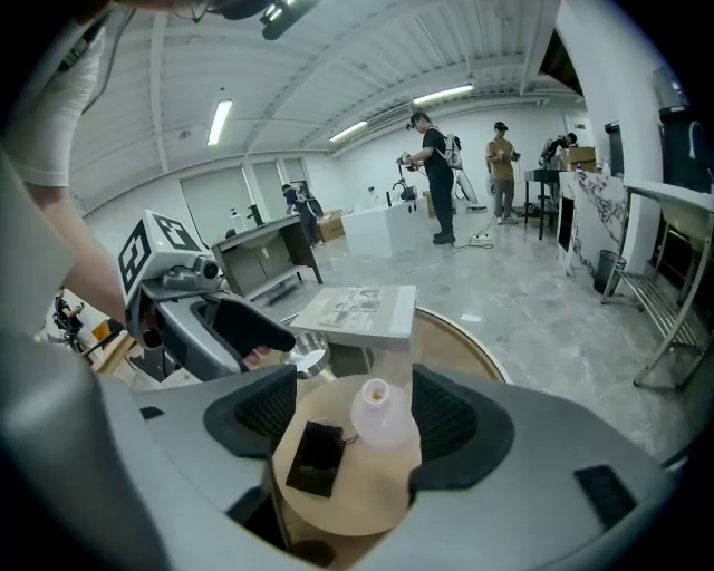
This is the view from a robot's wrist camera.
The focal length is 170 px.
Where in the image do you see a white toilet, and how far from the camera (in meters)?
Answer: Not visible
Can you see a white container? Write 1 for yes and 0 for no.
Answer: 1
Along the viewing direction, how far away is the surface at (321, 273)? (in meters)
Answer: Roughly 2.14 metres
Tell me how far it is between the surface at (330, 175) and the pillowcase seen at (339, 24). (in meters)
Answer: Not in this picture
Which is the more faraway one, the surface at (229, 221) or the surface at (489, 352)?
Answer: The surface at (229, 221)
